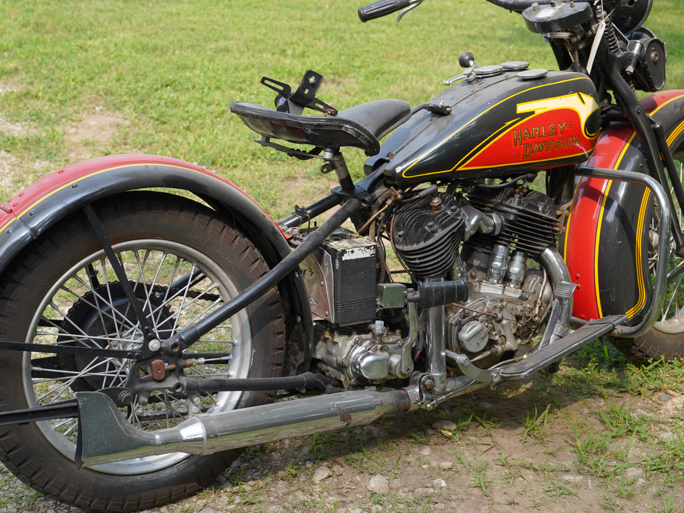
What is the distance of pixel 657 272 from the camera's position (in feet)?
10.5

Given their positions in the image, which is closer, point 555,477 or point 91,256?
point 91,256

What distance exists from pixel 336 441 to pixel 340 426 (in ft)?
1.63

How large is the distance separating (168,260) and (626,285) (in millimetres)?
2576

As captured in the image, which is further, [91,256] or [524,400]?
[524,400]

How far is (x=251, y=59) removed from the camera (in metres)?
8.75

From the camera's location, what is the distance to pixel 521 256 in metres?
3.19

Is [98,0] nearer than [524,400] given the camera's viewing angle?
No

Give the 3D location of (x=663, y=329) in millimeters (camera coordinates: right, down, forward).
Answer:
(1508, 342, 3783)

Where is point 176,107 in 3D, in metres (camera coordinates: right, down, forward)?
(-1.47, -1.33, 7.17)

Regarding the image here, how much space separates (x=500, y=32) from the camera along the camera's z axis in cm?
1102

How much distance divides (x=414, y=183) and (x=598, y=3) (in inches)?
42.0

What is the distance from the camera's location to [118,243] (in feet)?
8.33

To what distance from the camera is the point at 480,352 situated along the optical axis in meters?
3.13

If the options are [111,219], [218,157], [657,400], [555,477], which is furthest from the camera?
[218,157]

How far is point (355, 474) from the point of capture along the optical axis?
3.02m

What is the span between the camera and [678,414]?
3.46 m

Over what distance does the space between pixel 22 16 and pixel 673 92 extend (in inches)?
346

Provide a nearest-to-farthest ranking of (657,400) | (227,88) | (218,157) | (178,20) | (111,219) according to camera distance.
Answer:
(111,219) → (657,400) → (218,157) → (227,88) → (178,20)

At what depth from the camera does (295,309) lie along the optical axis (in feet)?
9.45

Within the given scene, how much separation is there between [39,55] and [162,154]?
3.17 m

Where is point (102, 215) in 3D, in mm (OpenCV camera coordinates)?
(-749, -128, 2511)

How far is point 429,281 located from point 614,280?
90 centimetres
